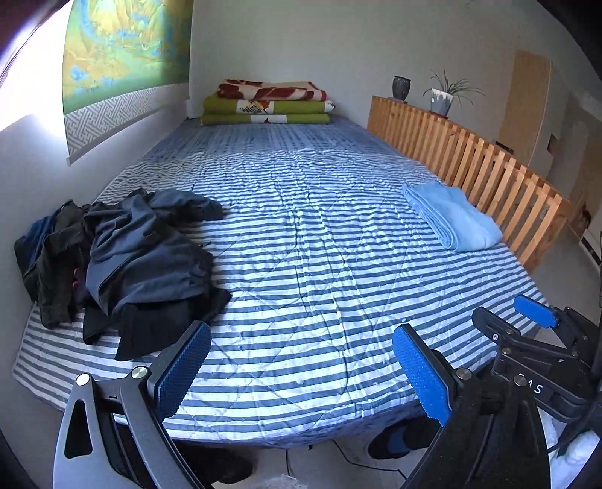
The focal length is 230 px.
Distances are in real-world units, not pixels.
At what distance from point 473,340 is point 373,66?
2.042 metres

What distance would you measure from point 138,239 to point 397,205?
0.743 m

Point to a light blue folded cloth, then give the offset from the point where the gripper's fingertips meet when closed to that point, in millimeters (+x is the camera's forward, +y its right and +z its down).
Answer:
(455, 218), offset (510, 520, -149)

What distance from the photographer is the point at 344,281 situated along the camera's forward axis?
18.68 inches

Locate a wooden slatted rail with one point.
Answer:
(489, 169)

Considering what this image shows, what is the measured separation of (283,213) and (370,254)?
260 millimetres

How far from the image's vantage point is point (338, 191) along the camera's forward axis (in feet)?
2.441

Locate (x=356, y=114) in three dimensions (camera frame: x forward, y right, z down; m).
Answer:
(1.741, 0.495, -1.224)

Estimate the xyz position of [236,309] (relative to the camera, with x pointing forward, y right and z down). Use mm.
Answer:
(408, -118, 105)

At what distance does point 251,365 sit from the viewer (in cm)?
33.7

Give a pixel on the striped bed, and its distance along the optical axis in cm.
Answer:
(320, 263), 50.7 cm

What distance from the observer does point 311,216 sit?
0.632 metres

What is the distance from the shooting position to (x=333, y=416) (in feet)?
0.918

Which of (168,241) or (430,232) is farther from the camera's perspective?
(430,232)

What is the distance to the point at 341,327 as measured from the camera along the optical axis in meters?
0.396

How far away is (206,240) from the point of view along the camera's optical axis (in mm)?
533

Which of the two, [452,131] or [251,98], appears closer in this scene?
[452,131]

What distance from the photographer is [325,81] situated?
4.967 ft

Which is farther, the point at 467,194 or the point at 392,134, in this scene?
the point at 392,134

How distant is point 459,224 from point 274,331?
65.6 centimetres
